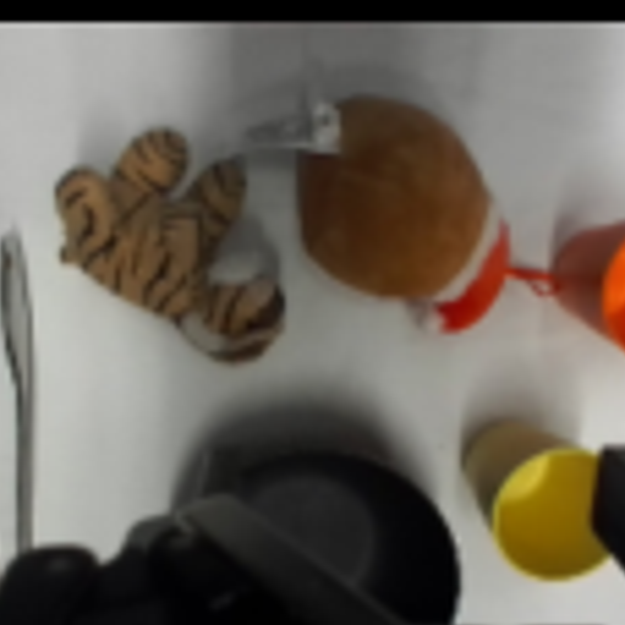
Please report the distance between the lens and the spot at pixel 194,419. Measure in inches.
16.5 inches

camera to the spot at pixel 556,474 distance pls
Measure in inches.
17.0 inches

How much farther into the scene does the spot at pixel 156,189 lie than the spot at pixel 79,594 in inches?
11.4 inches

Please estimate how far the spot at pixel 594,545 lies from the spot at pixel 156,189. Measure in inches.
13.3 inches

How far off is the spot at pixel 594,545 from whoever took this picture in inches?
15.8 inches

